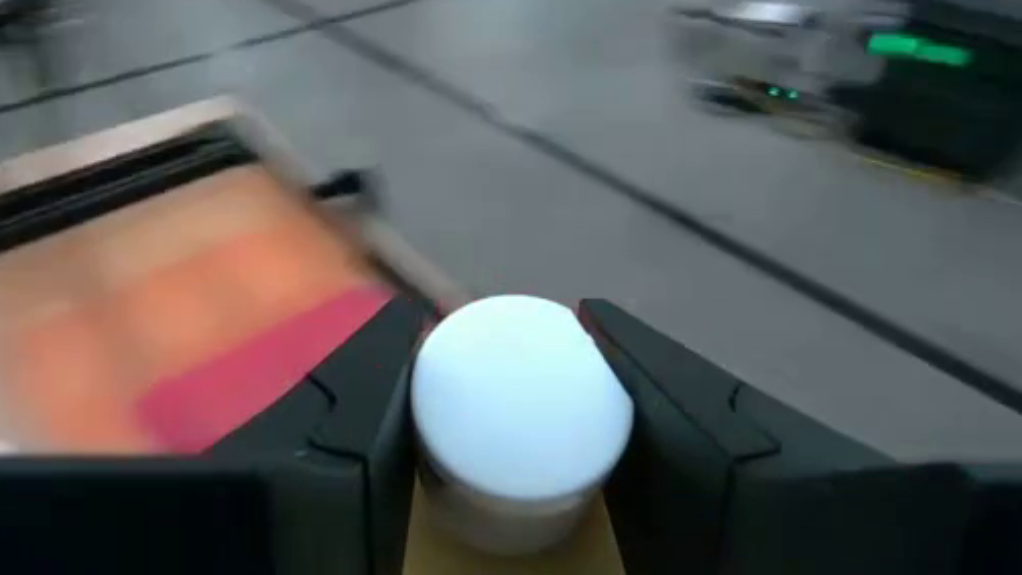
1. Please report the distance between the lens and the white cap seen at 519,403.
76 millimeters from the camera.
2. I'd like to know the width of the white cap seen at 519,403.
Looks like 24 millimeters.
